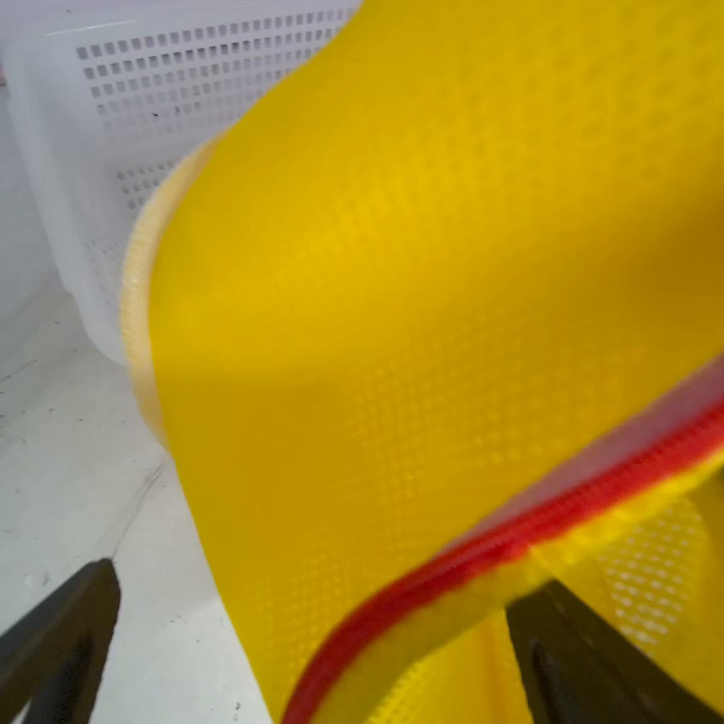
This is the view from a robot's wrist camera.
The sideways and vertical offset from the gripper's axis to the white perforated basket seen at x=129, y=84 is 167 millimeters to the left and 127 millimeters up.
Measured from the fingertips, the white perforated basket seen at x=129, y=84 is 419 millimeters away.
